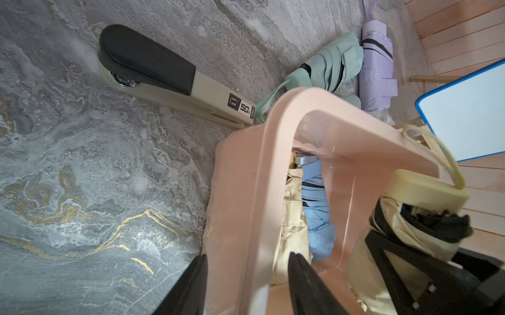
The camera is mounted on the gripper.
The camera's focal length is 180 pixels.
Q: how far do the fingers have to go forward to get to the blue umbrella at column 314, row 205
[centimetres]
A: 14.6 centimeters
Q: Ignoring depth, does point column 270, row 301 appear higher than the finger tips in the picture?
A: no
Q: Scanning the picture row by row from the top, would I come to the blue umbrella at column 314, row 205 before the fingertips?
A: yes
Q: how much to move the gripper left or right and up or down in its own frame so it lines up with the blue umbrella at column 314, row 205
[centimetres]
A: right: 10.0 centimeters, down: 8.6 centimeters
